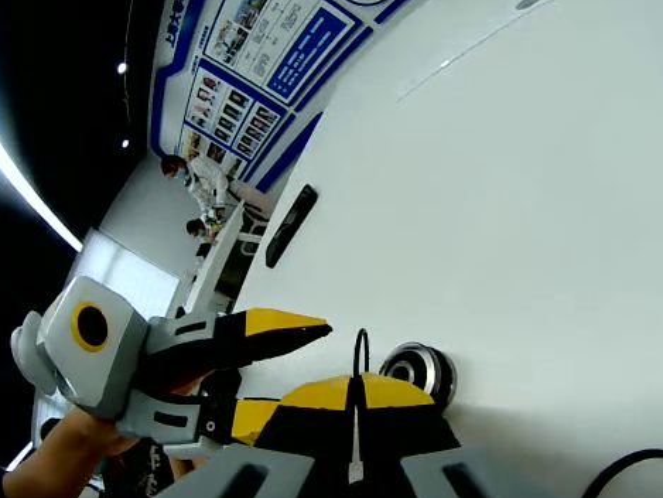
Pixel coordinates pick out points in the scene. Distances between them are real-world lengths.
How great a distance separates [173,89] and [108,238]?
225.6 cm

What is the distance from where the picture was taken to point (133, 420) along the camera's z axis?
126mm

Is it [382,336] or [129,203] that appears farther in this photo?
[129,203]

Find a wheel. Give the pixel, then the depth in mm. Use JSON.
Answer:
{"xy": [420, 369], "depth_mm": 136}

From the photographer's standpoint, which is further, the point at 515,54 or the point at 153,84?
the point at 153,84

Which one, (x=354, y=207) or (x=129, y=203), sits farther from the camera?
(x=129, y=203)

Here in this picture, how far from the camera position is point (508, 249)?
5.70 inches

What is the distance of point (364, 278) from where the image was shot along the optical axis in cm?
26.0

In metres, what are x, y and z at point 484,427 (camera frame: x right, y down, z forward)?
(0.068, 0.085, 0.108)

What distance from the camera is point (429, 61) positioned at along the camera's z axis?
375mm

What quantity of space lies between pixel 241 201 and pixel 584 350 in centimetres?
228.2

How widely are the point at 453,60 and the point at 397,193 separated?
0.701ft

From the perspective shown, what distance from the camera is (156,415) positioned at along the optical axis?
0.13 m

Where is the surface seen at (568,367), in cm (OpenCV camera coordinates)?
(9.6, 5.1, 8.8)

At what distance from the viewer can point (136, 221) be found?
3656 mm

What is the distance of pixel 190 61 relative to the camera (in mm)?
2298

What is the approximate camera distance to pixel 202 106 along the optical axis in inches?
111.97

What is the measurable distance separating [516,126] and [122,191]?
4823 mm
